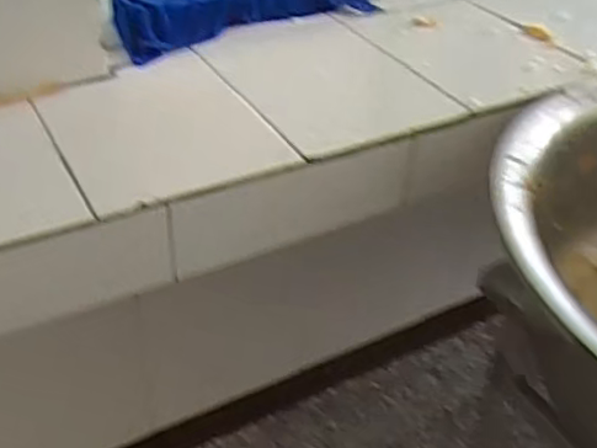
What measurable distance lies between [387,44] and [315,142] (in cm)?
20.3

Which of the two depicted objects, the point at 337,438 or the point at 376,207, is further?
the point at 337,438

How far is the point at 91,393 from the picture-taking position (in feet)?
4.862

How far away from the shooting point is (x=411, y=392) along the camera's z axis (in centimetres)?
178.7

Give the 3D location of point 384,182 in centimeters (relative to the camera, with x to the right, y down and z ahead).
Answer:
(11.1, -5.3, 99.6)

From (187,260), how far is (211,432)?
33.28 inches

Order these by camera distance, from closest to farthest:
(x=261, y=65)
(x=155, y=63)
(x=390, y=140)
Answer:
1. (x=390, y=140)
2. (x=155, y=63)
3. (x=261, y=65)

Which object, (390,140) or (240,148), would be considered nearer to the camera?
(390,140)

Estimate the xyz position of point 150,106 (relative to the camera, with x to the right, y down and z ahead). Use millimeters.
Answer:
(-215, -171, 1123)

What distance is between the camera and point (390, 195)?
1.012 meters

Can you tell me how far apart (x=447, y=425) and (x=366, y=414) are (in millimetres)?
180

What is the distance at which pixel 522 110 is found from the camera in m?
1.013

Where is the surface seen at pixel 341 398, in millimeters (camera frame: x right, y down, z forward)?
(98, 397, 1760)

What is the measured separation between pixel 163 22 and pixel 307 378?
897 mm

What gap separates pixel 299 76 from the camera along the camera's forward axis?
1.277 metres

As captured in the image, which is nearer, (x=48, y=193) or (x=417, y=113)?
(x=48, y=193)

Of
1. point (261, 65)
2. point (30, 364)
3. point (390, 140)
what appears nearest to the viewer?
point (390, 140)

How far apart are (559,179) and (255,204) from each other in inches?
16.31

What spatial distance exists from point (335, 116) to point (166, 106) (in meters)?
0.320

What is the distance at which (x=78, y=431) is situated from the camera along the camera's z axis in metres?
1.506

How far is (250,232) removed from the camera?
0.928m

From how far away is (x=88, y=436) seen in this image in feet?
4.976

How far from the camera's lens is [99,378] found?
4.831ft
